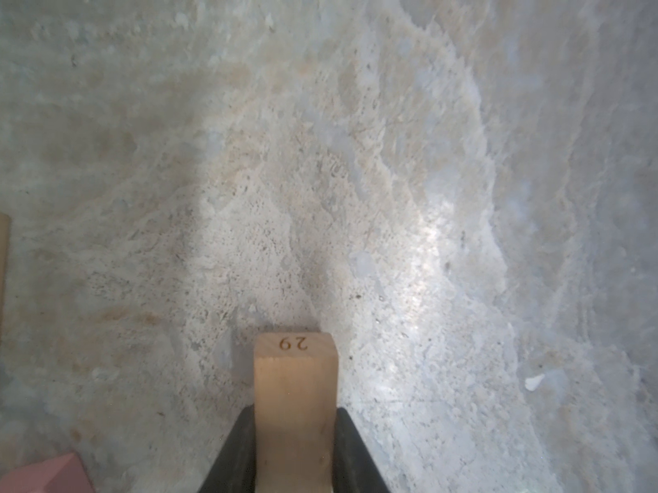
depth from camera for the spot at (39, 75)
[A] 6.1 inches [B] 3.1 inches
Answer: B
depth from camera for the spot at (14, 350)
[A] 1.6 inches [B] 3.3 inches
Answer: B
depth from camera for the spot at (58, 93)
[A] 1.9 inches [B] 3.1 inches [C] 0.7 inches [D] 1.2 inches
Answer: B
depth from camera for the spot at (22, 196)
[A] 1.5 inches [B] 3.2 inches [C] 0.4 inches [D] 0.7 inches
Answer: B
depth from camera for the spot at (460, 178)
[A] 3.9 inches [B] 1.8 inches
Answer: A
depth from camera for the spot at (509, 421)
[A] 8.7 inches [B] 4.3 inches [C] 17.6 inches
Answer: B
